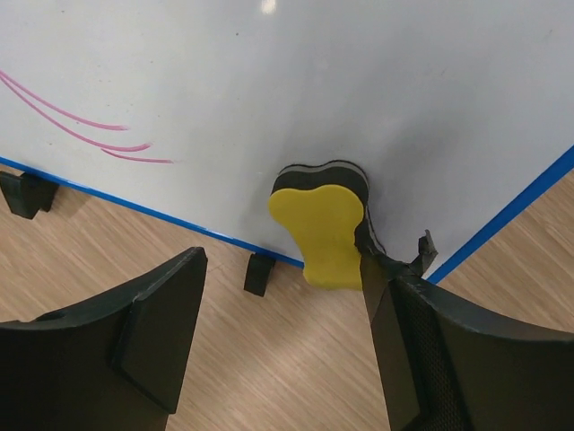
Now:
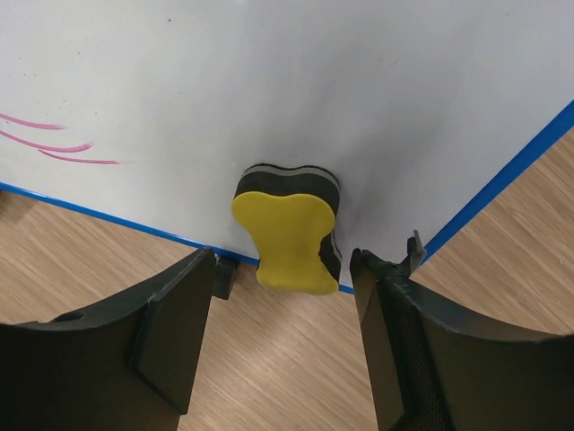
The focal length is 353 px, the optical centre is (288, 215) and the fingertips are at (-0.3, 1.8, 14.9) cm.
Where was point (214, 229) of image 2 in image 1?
[252, 227]
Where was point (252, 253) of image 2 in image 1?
[289, 252]
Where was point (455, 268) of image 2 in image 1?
[485, 279]
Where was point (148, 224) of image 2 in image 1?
[189, 219]
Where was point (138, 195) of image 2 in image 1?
[186, 192]
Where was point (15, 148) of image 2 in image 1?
[80, 146]
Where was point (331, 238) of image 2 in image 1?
[369, 231]
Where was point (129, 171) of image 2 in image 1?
[180, 170]
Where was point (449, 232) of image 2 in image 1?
[480, 239]
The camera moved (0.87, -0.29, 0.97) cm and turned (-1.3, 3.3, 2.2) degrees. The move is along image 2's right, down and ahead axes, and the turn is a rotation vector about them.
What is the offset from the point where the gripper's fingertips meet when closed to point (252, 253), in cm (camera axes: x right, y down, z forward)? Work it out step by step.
In image 1: (289, 252)
Lens distortion: small
With the camera's turn undone = (289, 252) rotated by (1.3, -3.3, -2.2) degrees = (270, 244)
Shift in x = 270 - 252 = 18 px
Pixels from centre = 270 - 288 = -18 px
Depth = (focal length * move right - pixels from centre * move ahead) / shift = (353 * 0.87 - (-18) * 0.97) / 18 = (307.11 - (-17.46)) / 18 = 324.57 / 18 = 18.0 cm
Right of the camera = (x - centre x) * depth / focal length = (252 - 288) * 18.0 / 353 = -1.8 cm
Down from the camera = (y - centre y) * depth / focal length = (253 - 215) * 18.0 / 353 = 1.9 cm
From the fingertips = (right, down, depth) - fingertips = (-1.8, 1.9, 18.0) - (-0.3, 1.8, 14.9) = (-1.5, 0.1, 3.1) cm
Would the fingertips close on that exact spot? no
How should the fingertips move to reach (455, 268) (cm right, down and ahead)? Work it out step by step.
In image 1: (485, 279)
Lens distortion: small
With the camera's turn undone = (485, 279) rotated by (1.3, -3.3, -2.2) degrees = (461, 262)
Shift in x = 461 - 455 = 6 px, too small to triangulate
Depth by eye: about 22.1 cm
Right of the camera: about 10.6 cm
Down from the camera: about 3.4 cm
From the fingertips = (right, down, depth) - fingertips = (10.6, 3.4, 22.1) - (-0.3, 1.8, 14.9) = (10.9, 1.6, 7.2) cm
Would the fingertips close on that exact spot? no
